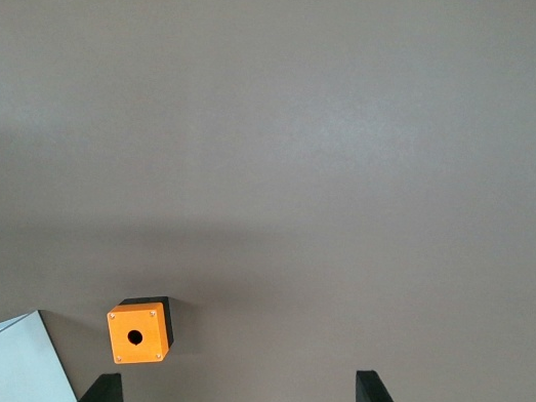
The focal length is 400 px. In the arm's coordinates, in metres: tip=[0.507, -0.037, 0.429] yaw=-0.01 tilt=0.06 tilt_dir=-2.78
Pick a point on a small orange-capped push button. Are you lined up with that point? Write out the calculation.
Small orange-capped push button: pixel (138, 323)
Going straight down, the gripper lands at: (273, 232)
Gap right in the picture ≈ -0.187 m
Gap up in the picture ≈ -0.117 m
Picture right, in the arm's axes = (cos(yaw), sin(yaw)) = (cos(-0.01), sin(-0.01)) = (1.000, -0.010)
Picture up, in the arm's axes = (-sin(yaw), cos(yaw)) = (0.010, 1.000)
Move = gap right * picture right + gap up * picture up = -0.187 * (1.000, -0.010) + (-0.117) * (0.010, 1.000) = (-0.188, -0.115) m
New position = tip + move = (0.507, -0.037) + (-0.188, -0.115) = (0.319, -0.152) m
Distance to move = sqrt((-0.188)^2 + (-0.115)^2) = 0.220 m
Lined up (within 0.02 m)? 0.220 >= 0.02, so no
